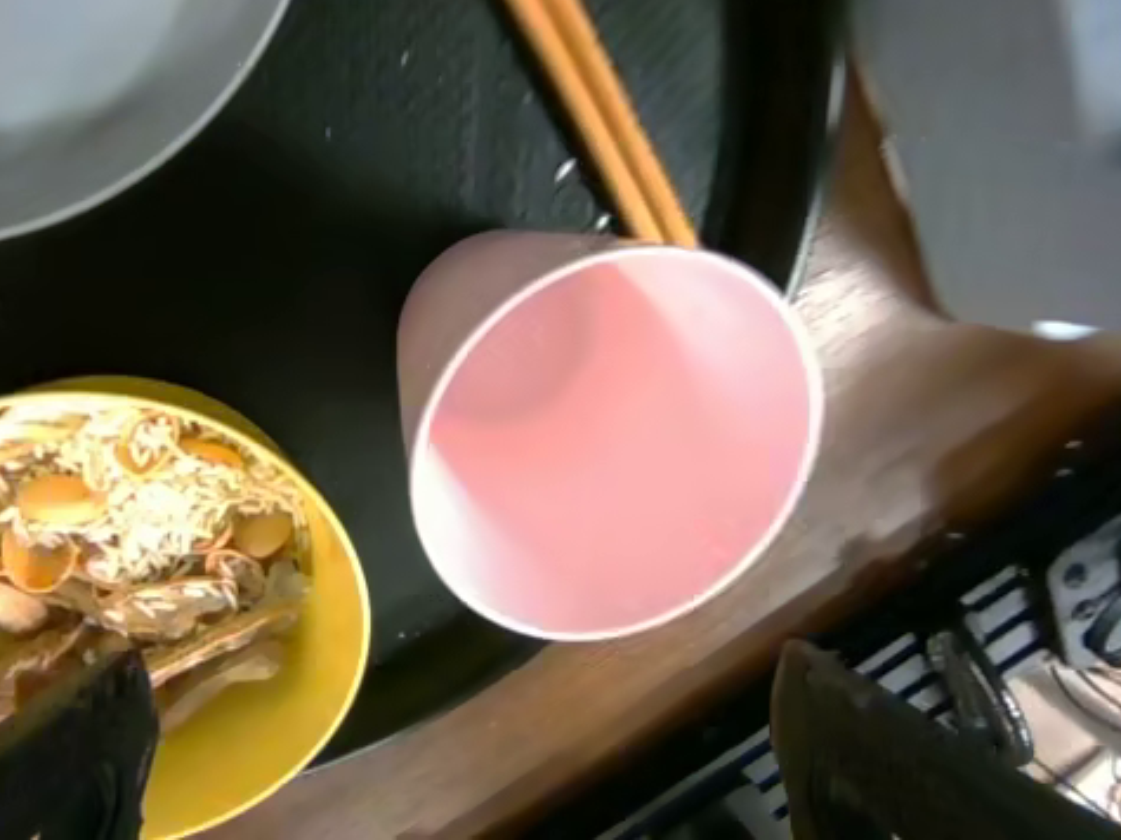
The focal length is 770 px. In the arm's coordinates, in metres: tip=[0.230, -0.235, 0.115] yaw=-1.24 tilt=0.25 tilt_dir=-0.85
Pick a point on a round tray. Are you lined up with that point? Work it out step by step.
Round tray: at (374, 204)
Spot straight below the gripper: (360, 377)
Gap right in the picture ~ 0.004 m
Gap up in the picture ~ 0.046 m
Picture right, in the arm's axes = (cos(yaw), sin(yaw)) = (cos(-1.24), sin(-1.24)) = (0.325, -0.946)
Picture up, in the arm's axes = (-sin(yaw), cos(yaw)) = (0.946, 0.325)
Move = gap right * picture right + gap up * picture up = 0.004 * (0.325, -0.946) + 0.046 * (0.946, 0.325) = (0.045, 0.011) m
New position = tip + move = (0.230, -0.235) + (0.045, 0.011) = (0.275, -0.224) m
Distance to move = sqrt(0.045**2 + 0.011**2) = 0.046 m
Lined up (within 0.02 m)? 0.046 >= 0.02, so no
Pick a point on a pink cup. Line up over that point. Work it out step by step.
Pink cup: at (621, 440)
Spot straight below the gripper: (360, 377)
Gap right in the picture ~ 0.059 m
Gap up in the picture ~ -0.007 m
Picture right, in the arm's axes = (cos(yaw), sin(yaw)) = (cos(-1.24), sin(-1.24)) = (0.325, -0.946)
Picture up, in the arm's axes = (-sin(yaw), cos(yaw)) = (0.946, 0.325)
Move = gap right * picture right + gap up * picture up = 0.059 * (0.325, -0.946) + (-0.007) * (0.946, 0.325) = (0.013, -0.058) m
New position = tip + move = (0.230, -0.235) + (0.013, -0.058) = (0.243, -0.293) m
Distance to move = sqrt(0.013**2 + (-0.058)**2) = 0.059 m
Already lined up (within 0.02 m)? 0.059 >= 0.02, so no
